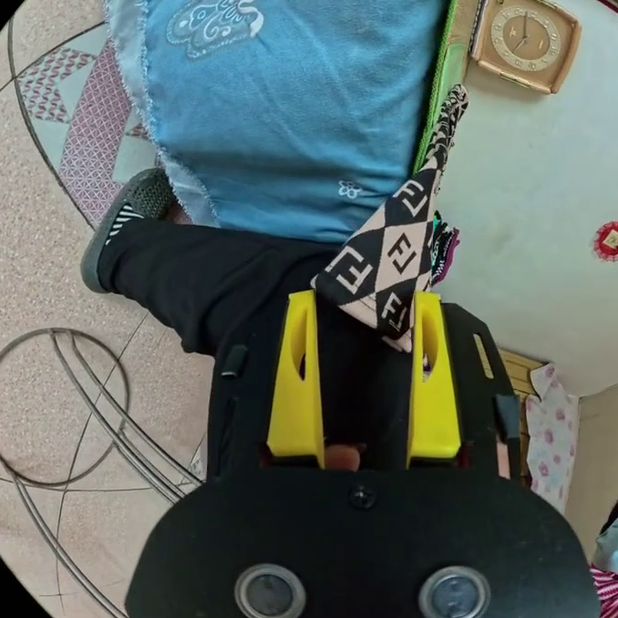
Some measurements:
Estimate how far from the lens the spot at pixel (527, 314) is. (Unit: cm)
147 cm
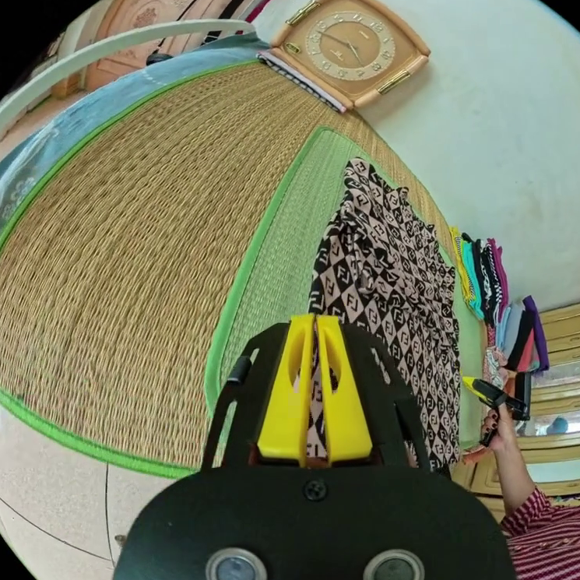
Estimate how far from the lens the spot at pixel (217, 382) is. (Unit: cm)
19 cm
